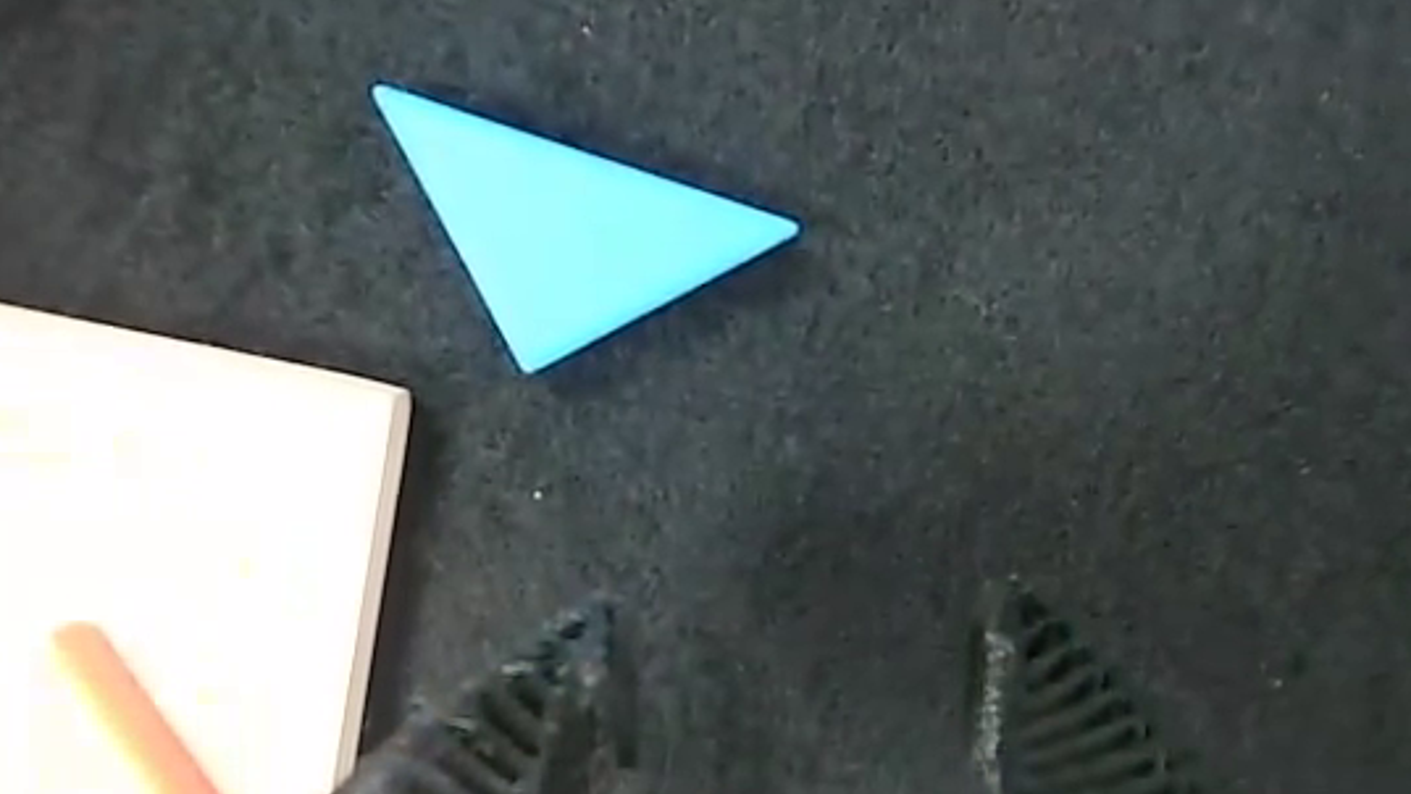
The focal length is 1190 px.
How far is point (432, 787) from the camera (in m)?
0.098
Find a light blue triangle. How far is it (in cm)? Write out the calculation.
Location: (571, 230)
Endpoints: (517, 364), (588, 152)
Size in the image = √((588 − 517)² + (364 − 152)²) = 224 px
Physical size ≈ 2.4 cm
Depth = focal length × physical size / size in the image = 1190 × 2.4 / 224 = 12.8 cm
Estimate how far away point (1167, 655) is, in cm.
14.7
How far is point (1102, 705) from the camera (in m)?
0.110
